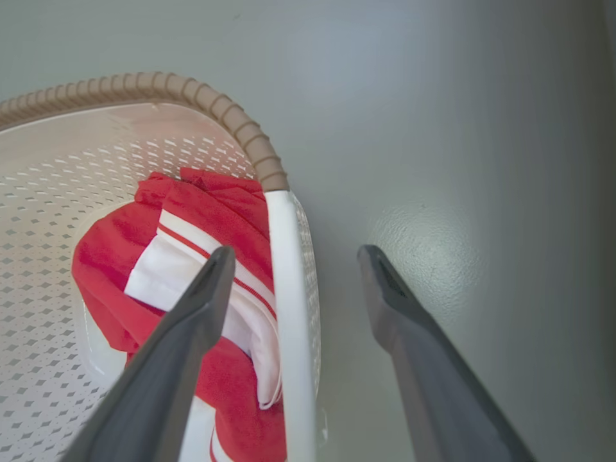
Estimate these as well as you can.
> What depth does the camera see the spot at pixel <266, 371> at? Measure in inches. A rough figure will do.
The spot at pixel <266, 371> is at a depth of 6 inches.
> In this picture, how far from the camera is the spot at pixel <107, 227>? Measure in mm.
The spot at pixel <107, 227> sits 187 millimetres from the camera.
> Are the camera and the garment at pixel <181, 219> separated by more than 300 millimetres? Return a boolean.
False
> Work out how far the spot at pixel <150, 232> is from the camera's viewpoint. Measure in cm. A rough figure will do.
The spot at pixel <150, 232> appears at a camera distance of 19 centimetres.
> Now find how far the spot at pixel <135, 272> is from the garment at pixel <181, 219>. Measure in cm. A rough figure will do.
The segment joining the garment at pixel <181, 219> and the spot at pixel <135, 272> has a length of 4 centimetres.
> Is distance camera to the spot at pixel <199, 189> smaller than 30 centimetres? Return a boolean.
True
